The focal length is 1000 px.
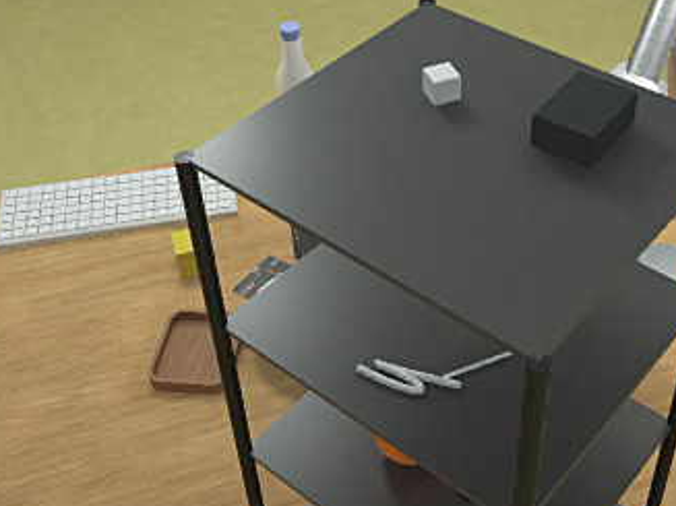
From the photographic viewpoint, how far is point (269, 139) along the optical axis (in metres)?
0.759

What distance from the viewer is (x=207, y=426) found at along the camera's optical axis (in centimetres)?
126.4

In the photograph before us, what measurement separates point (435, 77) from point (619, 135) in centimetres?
14.8

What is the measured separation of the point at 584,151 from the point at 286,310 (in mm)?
310

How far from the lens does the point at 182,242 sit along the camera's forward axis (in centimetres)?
143.7

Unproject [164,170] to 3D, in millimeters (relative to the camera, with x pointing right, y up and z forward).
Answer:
(-275, 133, 1610)

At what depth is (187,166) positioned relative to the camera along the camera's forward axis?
0.746 meters

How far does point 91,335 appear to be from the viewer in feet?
4.552

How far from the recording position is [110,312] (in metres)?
1.415

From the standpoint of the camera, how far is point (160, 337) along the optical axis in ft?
4.428

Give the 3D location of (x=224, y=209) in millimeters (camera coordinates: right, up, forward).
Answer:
(-172, 68, 1536)

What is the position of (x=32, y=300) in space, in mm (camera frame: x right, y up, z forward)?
(-427, -65, 1443)

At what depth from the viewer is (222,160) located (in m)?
0.744

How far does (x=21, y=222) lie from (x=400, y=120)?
0.935 m

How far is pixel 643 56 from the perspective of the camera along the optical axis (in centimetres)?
123.3
